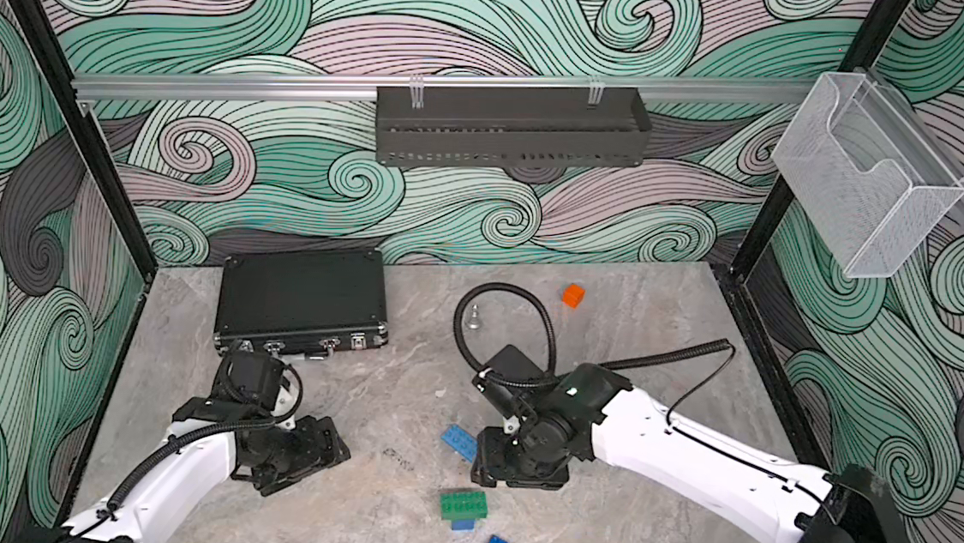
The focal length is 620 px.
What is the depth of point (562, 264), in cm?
125.7
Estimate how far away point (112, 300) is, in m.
1.148
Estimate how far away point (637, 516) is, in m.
0.911
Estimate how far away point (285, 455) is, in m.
0.759
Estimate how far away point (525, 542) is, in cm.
88.9
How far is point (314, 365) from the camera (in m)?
1.093
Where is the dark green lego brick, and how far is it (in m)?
(454, 506), 0.866 m
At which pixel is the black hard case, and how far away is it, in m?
(336, 292), 1.091 m
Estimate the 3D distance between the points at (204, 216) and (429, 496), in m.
0.673
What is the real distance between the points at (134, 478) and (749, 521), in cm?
49.1
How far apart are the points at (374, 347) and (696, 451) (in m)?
0.663
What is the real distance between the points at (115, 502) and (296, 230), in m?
0.831
